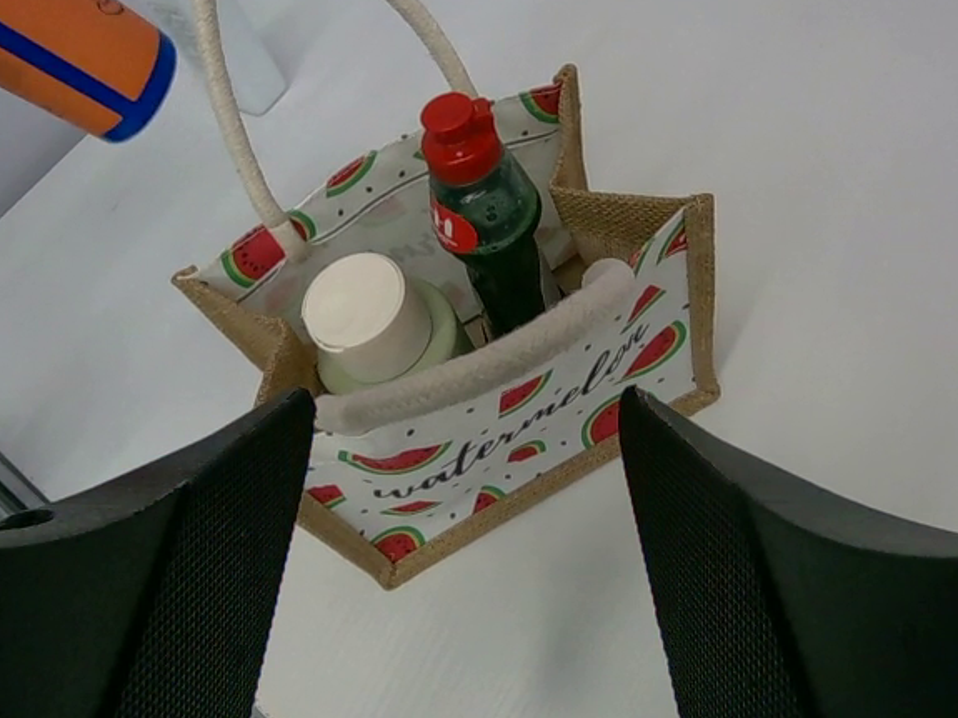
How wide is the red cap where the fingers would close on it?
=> 29 mm
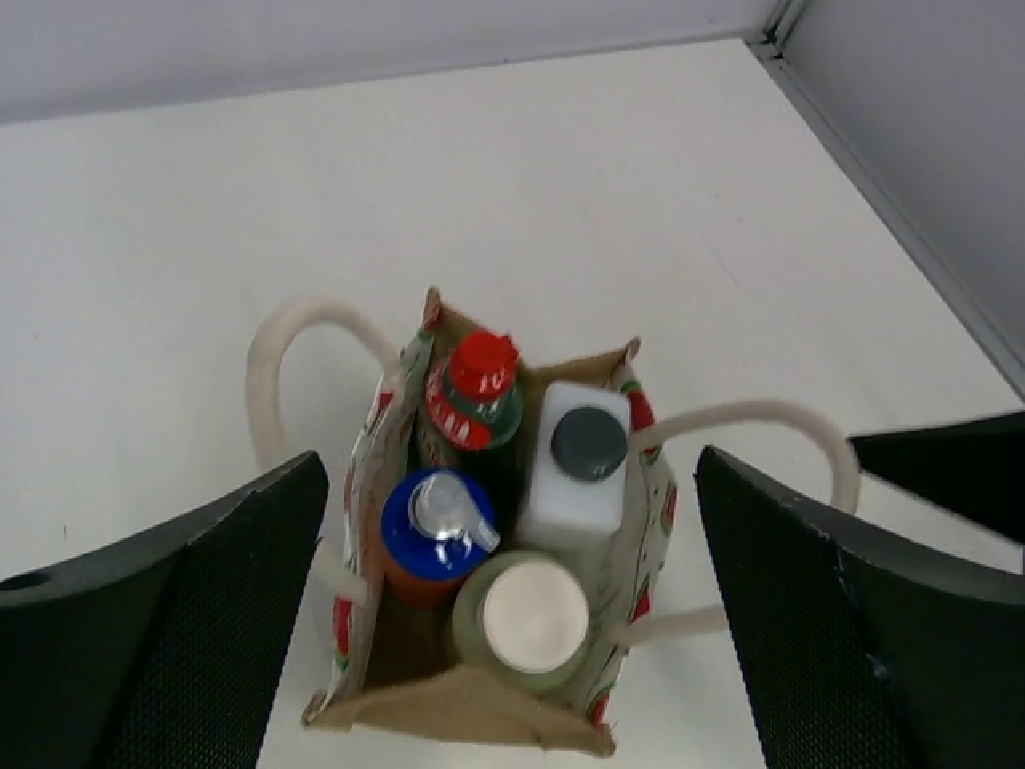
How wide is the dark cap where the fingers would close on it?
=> 34 mm
